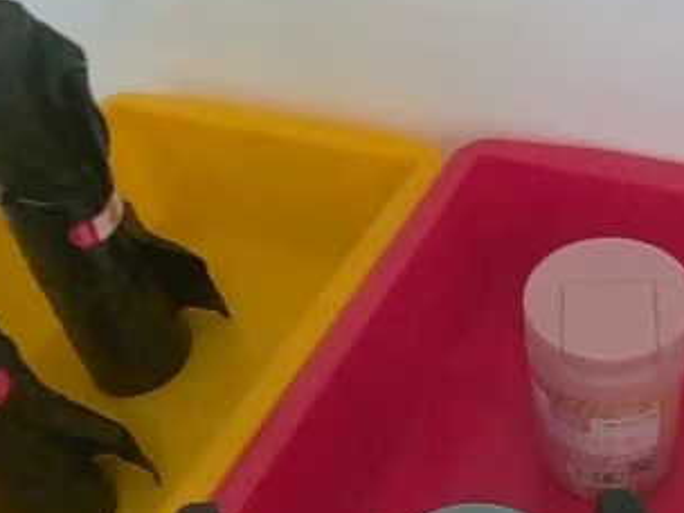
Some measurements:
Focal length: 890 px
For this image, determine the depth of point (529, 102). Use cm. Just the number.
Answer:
34.1
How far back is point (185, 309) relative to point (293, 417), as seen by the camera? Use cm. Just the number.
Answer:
14.1
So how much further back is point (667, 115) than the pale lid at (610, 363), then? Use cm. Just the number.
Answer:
7.4
